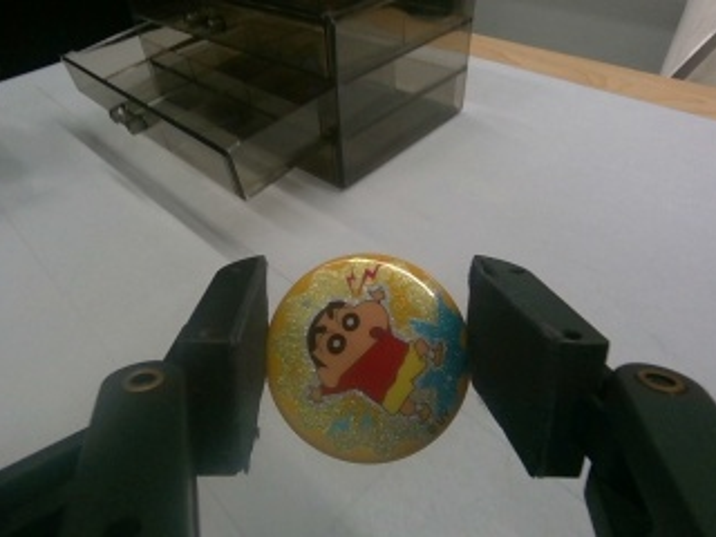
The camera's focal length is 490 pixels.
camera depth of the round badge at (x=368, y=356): 0.085 m
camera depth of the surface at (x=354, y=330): 0.086 m
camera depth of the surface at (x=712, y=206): 0.282 m
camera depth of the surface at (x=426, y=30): 0.295 m
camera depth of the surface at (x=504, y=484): 0.179 m
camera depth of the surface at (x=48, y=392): 0.215 m
